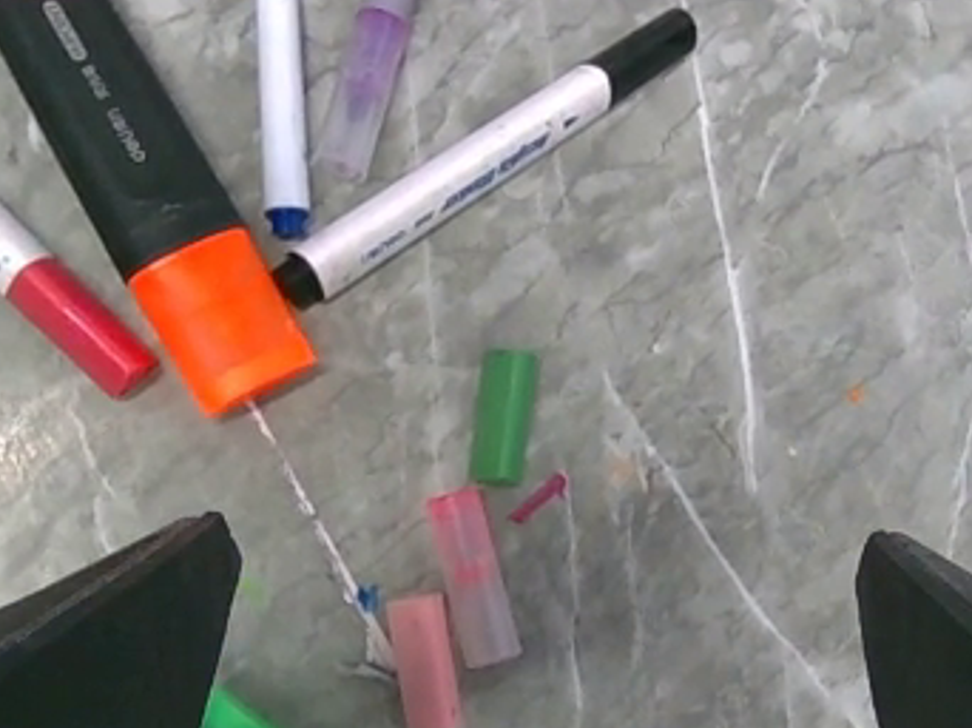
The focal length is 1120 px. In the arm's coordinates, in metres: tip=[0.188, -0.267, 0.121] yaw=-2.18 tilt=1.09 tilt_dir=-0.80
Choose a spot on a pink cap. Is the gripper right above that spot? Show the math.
Pink cap: at (416, 618)
Where the gripper would land: (395, 574)
Offset right in the image ≈ 0.003 m
Offset up in the image ≈ -0.009 m
Image right, in the arm's axes = (cos(yaw), sin(yaw)) = (cos(-2.18), sin(-2.18)) = (-0.572, -0.820)
Image up, in the arm's axes = (-sin(yaw), cos(yaw)) = (0.820, -0.572)
Move = offset right * image right + offset up * image up = 0.003 * (-0.572, -0.820) + (-0.009) * (0.820, -0.572) = (-0.009, 0.003) m
New position = tip + move = (0.188, -0.267) + (-0.009, 0.003) = (0.179, -0.264) m
Distance to move = sqrt((-0.009)^2 + 0.003^2) = 0.009 m
Lined up (within 0.02 m)? 0.009 < 0.02, so yes
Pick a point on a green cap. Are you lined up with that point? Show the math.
Green cap: at (513, 371)
Where the gripper would land: (395, 574)
Offset right in the image ≈ 0.023 m
Offset up in the image ≈ 0.046 m
Image right, in the arm's axes = (cos(yaw), sin(yaw)) = (cos(-2.18), sin(-2.18)) = (-0.572, -0.820)
Image up, in the arm's axes = (-sin(yaw), cos(yaw)) = (0.820, -0.572)
Move = offset right * image right + offset up * image up = 0.023 * (-0.572, -0.820) + 0.046 * (0.820, -0.572) = (0.025, -0.045) m
New position = tip + move = (0.188, -0.267) + (0.025, -0.045) = (0.213, -0.312) m
Distance to move = sqrt(0.025^2 + (-0.045)^2) = 0.051 m
Lined up (within 0.02 m)? 0.051 >= 0.02, so no
